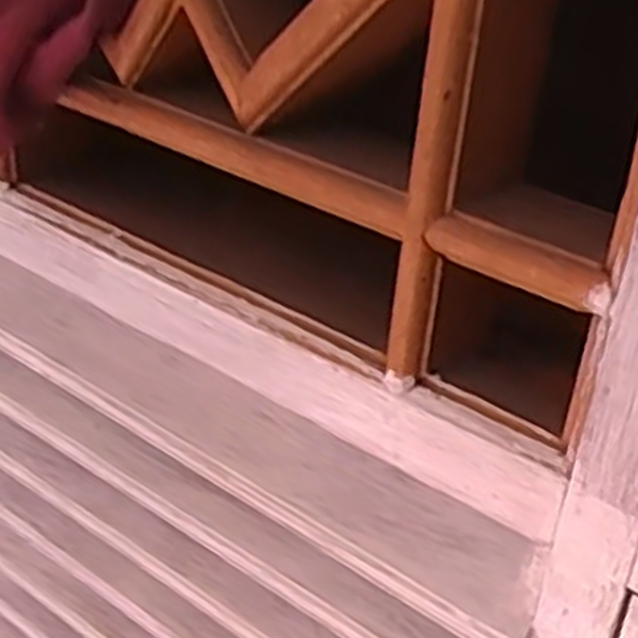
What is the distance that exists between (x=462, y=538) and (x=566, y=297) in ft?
0.411

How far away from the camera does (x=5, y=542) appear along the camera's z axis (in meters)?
0.654

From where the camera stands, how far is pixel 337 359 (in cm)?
39.7

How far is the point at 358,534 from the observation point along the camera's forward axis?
416 mm

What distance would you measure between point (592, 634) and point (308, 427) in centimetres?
16.0

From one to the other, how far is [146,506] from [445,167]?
0.881 feet

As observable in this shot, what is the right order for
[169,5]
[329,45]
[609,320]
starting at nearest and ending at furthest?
[609,320] → [329,45] → [169,5]

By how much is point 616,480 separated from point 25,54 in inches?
11.78

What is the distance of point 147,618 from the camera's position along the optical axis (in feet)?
1.835

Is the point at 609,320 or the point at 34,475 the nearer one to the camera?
the point at 609,320

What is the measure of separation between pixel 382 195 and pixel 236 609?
24.8 cm

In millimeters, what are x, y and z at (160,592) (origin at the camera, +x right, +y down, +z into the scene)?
(-88, 152, 541)

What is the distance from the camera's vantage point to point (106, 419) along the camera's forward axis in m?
0.510

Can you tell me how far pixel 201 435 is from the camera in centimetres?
46.9

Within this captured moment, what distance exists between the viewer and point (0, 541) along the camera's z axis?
0.656 m

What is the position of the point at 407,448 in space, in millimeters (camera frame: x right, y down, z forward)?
(35, 51, 380)

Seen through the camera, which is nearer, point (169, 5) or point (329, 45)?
point (329, 45)

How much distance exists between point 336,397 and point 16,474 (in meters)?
0.273

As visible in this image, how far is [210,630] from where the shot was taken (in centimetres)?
51.6

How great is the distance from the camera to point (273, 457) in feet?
1.474

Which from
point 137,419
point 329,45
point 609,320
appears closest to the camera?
point 609,320

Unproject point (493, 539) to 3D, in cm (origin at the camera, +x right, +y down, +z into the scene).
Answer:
(7.1, 9.0, 38.5)

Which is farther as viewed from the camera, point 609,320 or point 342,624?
point 342,624
